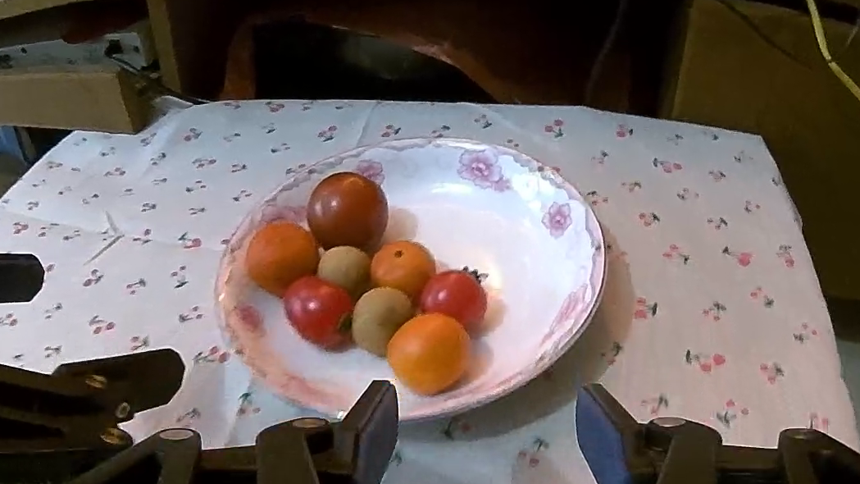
- Find the true width of the dark maroon tomato. Answer in metres.
- 0.041 m
- How far is the white floral-rimmed china plate from me, looking through this camera, in metres?
- 0.323 m
